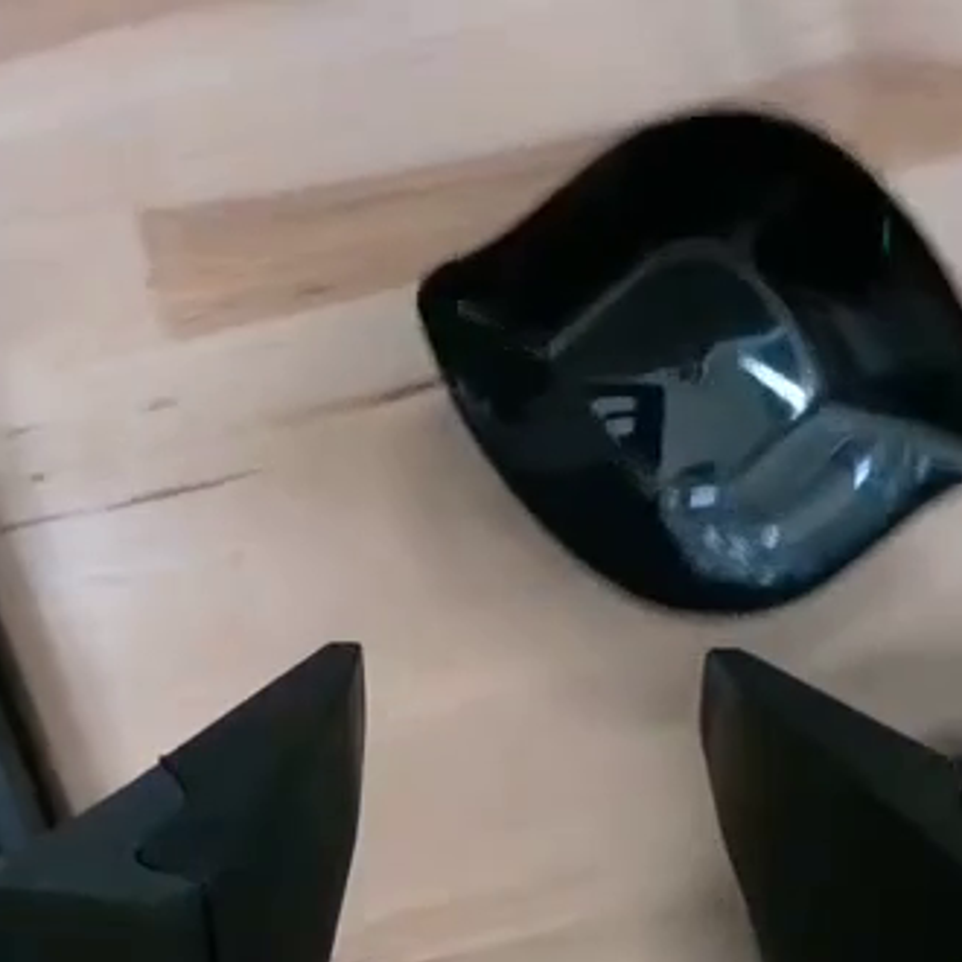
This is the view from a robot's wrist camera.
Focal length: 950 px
> Check whether the width of the round mini plate is under 5 cm.
No.
> please estimate depth for the round mini plate
(Unit: cm) Round it.
19 cm.
